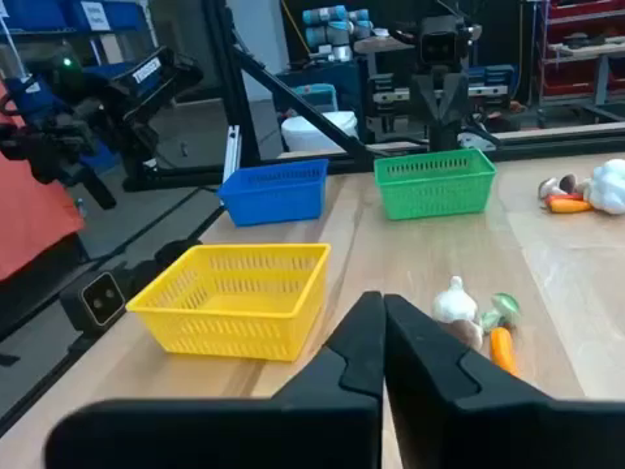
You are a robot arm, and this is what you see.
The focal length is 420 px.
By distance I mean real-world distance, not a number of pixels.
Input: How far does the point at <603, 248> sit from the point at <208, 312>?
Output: approx. 39.3 cm
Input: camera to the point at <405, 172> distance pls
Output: approx. 61.0 cm
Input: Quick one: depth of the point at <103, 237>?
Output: approx. 291.9 cm
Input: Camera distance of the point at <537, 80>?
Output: approx. 397.9 cm
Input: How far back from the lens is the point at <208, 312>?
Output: approx. 33.4 cm
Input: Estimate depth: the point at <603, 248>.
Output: approx. 41.2 cm
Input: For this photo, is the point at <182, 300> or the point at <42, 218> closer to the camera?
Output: the point at <182, 300>
